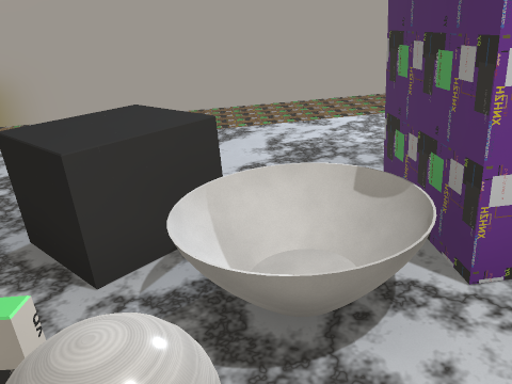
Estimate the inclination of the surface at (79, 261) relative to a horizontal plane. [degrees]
approximately 90°
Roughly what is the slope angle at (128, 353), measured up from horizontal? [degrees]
approximately 23°
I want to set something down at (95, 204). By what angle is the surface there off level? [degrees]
approximately 90°
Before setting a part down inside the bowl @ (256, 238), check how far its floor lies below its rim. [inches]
approximately 1.9 in
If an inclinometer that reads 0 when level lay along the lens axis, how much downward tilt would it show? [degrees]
approximately 22°
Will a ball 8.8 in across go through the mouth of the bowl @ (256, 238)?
no
